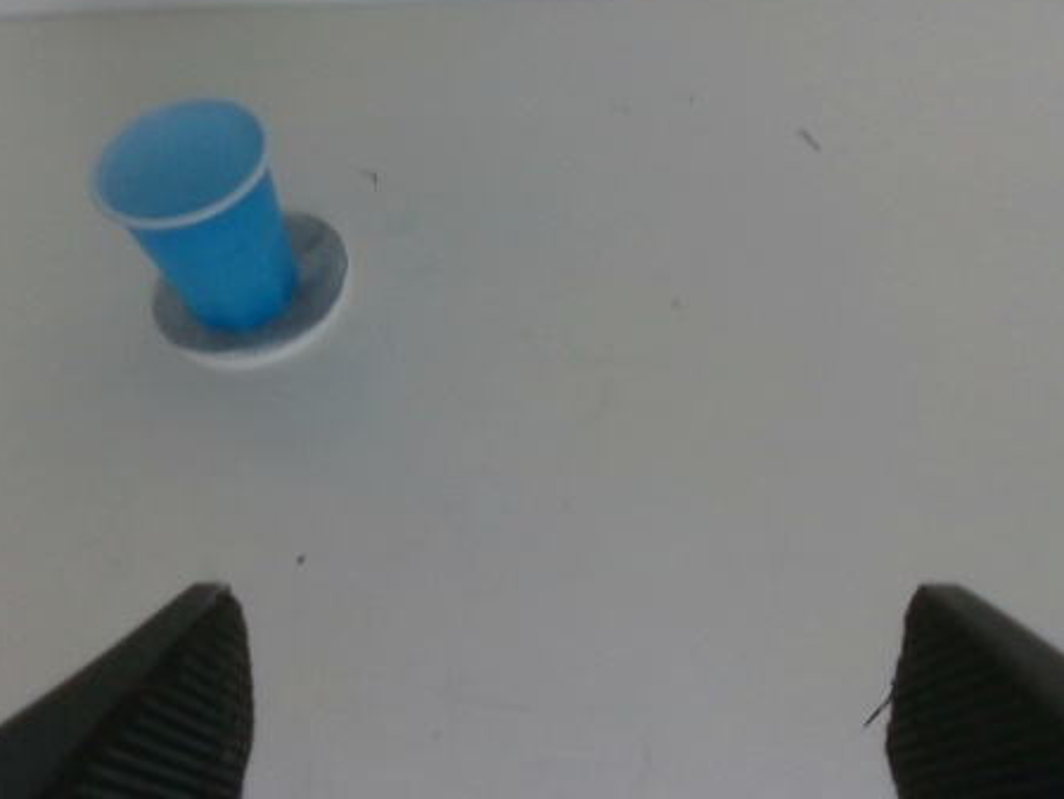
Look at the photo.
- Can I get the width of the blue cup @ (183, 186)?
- 57mm.
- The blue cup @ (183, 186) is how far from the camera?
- 431mm.
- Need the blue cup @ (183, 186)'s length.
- 93mm.
